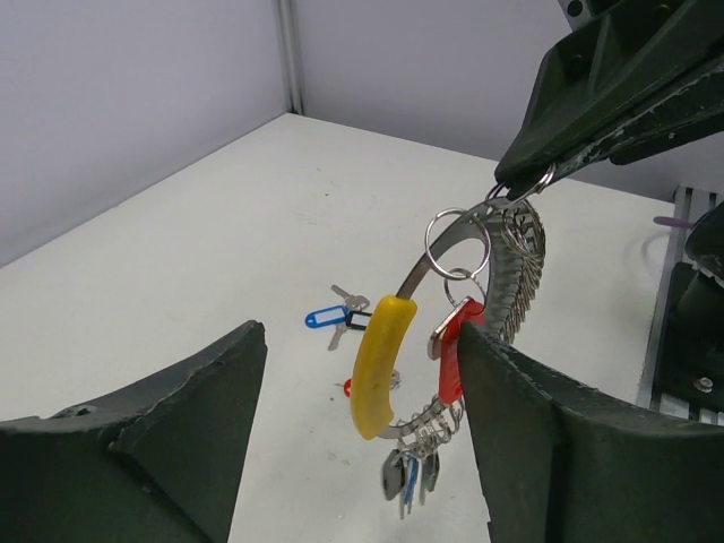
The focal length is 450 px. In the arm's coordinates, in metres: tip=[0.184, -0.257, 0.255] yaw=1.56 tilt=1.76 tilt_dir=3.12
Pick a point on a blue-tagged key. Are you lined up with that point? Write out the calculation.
Blue-tagged key: at (330, 316)
Going straight down, the gripper lands: below the image
Offset right in the image: about -0.043 m
Offset up in the image: about 0.234 m
Image right, in the arm's axes = (cos(yaw), sin(yaw)) = (cos(1.56), sin(1.56)) = (0.011, 1.000)
Image up, in the arm's axes = (-sin(yaw), cos(yaw)) = (-1.000, 0.011)
Move = offset right * image right + offset up * image up = -0.043 * (0.011, 1.000) + 0.234 * (-1.000, 0.011) = (-0.234, -0.040) m
Target = tip + move = (0.184, -0.257) + (-0.234, -0.040) = (-0.050, -0.297) m
Length of the move = sqrt((-0.234)^2 + (-0.040)^2) = 0.237 m
Lined up (within 0.02 m)? 0.237 >= 0.02, so no
